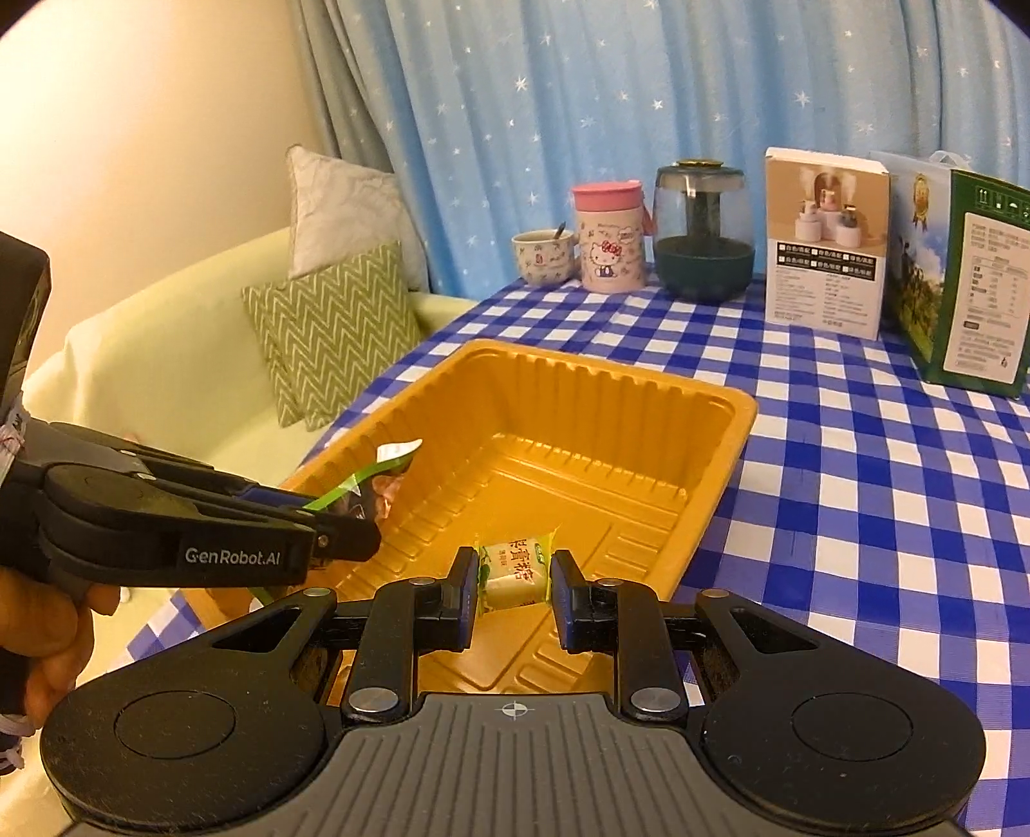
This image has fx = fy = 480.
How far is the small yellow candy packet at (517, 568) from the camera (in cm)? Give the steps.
Actual size ≈ 2.0 cm
Endpoints: (513, 541), (524, 606)
Apparent size = √((524 − 513)² + (606 − 541)²) = 66 px
Distance = focal length × actual size / apparent size = 480 × 2.0 / 66 = 14.5 cm
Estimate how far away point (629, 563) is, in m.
0.26
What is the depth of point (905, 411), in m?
0.30
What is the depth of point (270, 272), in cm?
110.0
